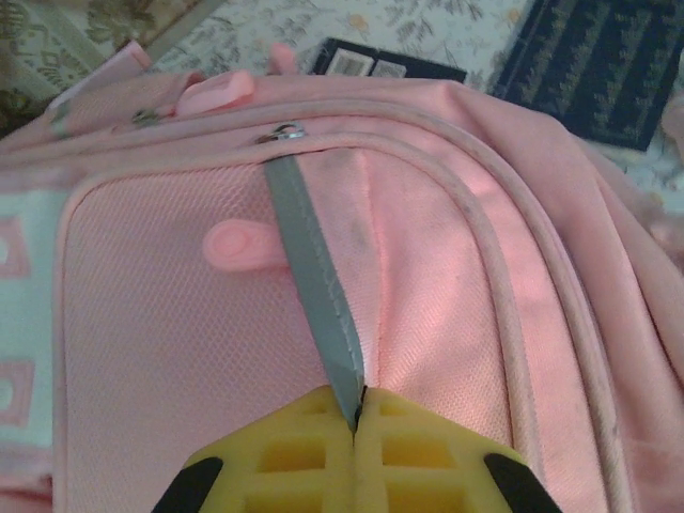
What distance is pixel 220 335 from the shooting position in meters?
0.118

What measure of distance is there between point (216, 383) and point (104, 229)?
0.061 meters

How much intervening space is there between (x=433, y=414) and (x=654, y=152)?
38.2 cm

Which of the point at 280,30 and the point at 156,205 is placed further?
the point at 280,30

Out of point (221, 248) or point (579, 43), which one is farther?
point (579, 43)

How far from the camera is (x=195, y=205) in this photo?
0.125 m

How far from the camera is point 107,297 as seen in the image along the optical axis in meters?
0.127

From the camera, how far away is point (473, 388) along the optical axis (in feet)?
0.375

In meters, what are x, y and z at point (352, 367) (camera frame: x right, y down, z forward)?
(0.001, 0.023, 0.086)

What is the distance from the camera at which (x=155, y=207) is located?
12.7cm

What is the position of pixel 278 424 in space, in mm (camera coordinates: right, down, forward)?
(-12, 30, 74)

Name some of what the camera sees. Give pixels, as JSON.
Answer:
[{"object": "thin grey strip", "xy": [315, 277]}]

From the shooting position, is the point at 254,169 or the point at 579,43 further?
the point at 579,43

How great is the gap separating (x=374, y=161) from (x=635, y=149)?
0.987ft

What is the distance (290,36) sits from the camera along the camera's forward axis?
38.0cm

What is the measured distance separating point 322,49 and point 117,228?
30.3 centimetres

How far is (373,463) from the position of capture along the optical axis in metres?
0.062

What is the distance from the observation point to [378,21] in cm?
37.9
